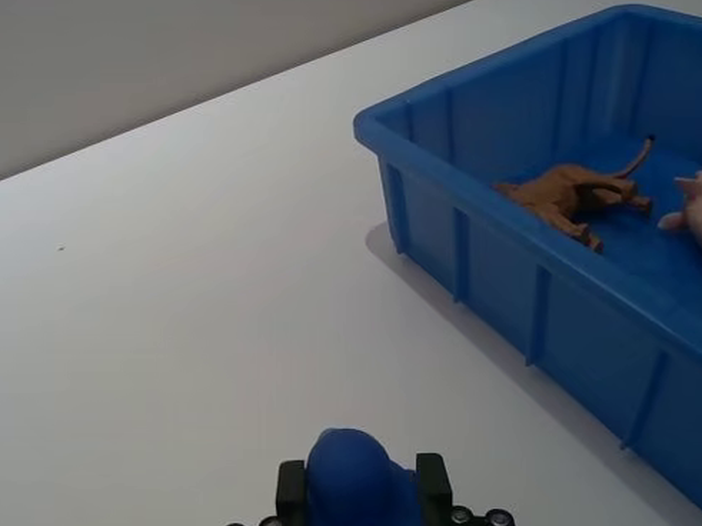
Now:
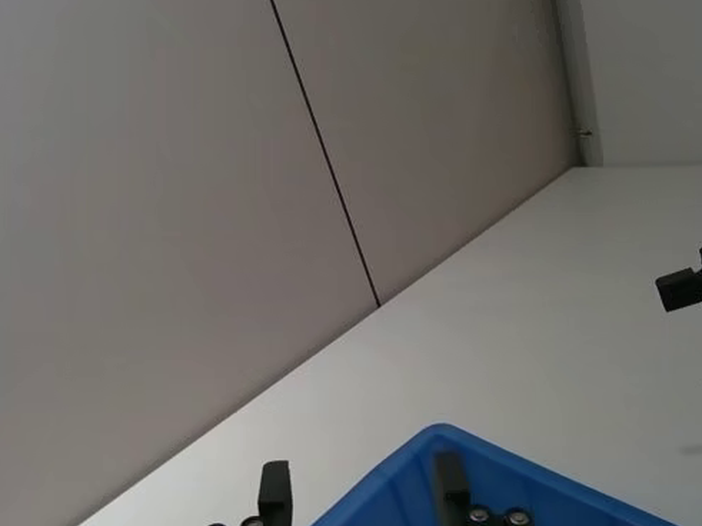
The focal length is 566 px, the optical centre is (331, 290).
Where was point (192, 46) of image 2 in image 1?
out of view
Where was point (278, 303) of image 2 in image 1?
out of view
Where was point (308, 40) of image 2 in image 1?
out of view
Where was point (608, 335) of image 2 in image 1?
out of view
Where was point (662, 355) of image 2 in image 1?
out of view
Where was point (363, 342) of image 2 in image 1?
[497, 7]
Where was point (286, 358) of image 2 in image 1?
[407, 7]
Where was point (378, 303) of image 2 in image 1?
out of view
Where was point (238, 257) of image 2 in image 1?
out of view
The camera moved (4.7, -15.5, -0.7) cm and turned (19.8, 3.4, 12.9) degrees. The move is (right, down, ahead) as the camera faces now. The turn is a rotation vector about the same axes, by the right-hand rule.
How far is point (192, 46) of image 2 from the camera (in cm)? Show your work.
Same point in image 1: out of view, so can't triangulate
Depth by eye ≈ 50.3 cm
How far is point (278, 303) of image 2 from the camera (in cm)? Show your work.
Same point in image 1: out of view, so can't triangulate
Depth by eye ≈ 59.8 cm
